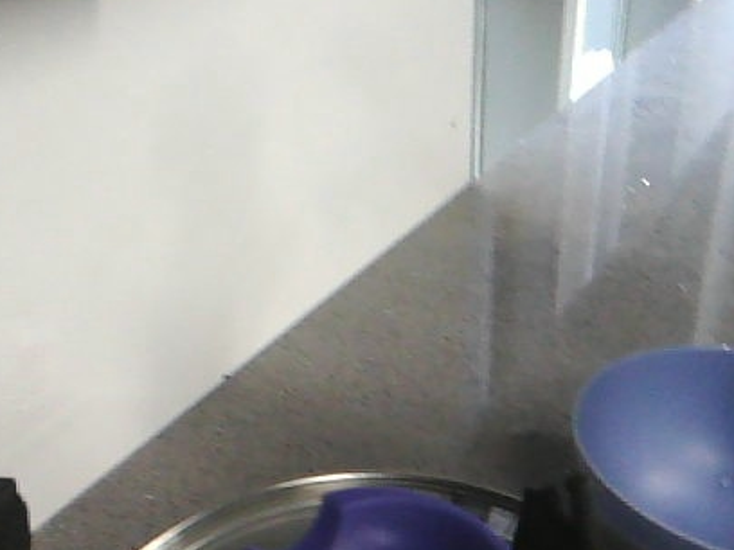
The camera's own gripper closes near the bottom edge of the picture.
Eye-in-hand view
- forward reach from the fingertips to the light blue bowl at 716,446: 29 centimetres.
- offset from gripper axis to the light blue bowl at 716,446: 23 centimetres right, 16 centimetres down.
